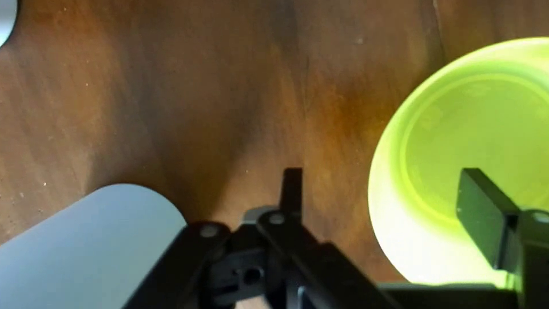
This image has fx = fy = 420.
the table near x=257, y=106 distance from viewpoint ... 21.7 cm
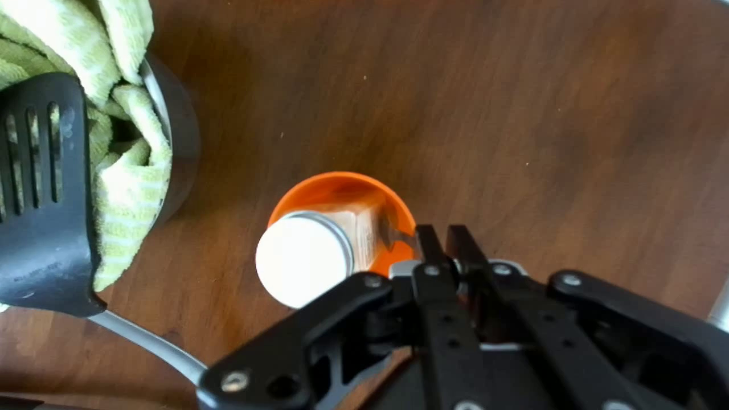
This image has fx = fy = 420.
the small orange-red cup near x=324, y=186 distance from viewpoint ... 24.2 cm
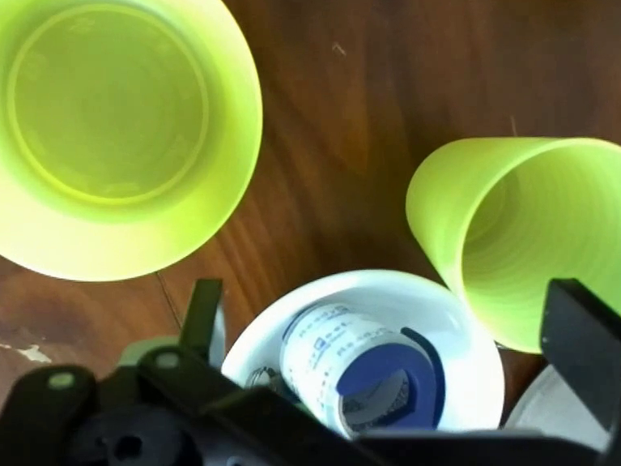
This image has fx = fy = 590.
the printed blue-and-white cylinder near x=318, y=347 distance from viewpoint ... 24.5 cm
